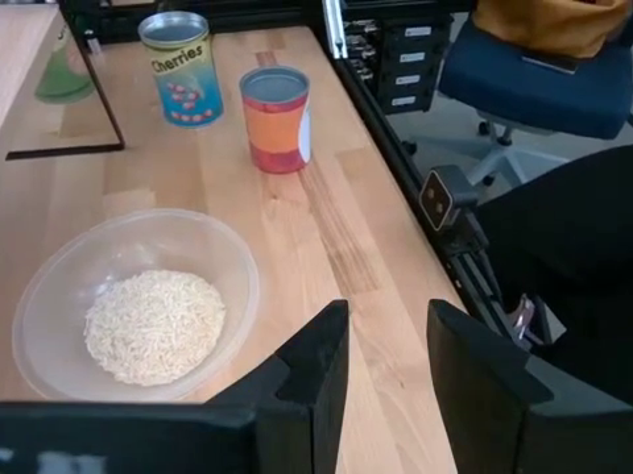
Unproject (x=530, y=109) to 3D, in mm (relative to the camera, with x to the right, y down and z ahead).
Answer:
(584, -347, 1122)

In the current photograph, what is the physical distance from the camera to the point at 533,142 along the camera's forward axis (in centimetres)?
160.7

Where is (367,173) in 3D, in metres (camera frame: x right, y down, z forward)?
(0.054, -0.068, 0.452)

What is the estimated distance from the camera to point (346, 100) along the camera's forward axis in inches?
21.17

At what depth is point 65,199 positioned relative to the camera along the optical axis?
0.422 metres

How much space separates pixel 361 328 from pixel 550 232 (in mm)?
438

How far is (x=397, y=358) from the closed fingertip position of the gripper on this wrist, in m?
0.224

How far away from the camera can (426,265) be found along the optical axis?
0.374m

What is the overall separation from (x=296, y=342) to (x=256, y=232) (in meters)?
0.321

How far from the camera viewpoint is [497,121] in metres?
1.210

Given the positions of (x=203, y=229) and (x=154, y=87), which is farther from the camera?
(x=154, y=87)

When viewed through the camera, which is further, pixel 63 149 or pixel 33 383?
pixel 63 149

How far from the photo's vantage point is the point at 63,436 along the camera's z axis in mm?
37

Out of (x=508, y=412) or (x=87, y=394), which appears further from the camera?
(x=87, y=394)

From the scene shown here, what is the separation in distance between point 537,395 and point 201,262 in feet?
1.045

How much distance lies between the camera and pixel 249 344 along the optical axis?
32.4 centimetres

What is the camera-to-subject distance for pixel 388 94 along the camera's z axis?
785mm

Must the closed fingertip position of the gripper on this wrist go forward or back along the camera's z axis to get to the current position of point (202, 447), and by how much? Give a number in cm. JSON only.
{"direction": "back", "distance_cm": 7.2}

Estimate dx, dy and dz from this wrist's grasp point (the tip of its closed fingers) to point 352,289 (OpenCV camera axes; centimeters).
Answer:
(1.3, 2.4, 24.8)

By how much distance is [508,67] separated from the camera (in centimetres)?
116.2

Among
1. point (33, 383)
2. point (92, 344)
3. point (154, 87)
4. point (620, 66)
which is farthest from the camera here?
point (620, 66)

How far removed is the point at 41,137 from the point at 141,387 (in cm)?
33.4

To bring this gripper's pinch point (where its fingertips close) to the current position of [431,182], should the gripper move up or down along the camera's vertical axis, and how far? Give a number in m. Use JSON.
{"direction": "up", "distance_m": 0.069}

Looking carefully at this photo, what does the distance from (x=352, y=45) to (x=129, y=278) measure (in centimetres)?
55.8

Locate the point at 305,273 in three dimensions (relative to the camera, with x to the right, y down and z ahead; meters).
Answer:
(-0.009, 0.031, 0.366)

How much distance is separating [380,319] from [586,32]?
1.245 meters

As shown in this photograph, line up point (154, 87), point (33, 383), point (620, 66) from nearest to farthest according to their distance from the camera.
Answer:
1. point (33, 383)
2. point (154, 87)
3. point (620, 66)
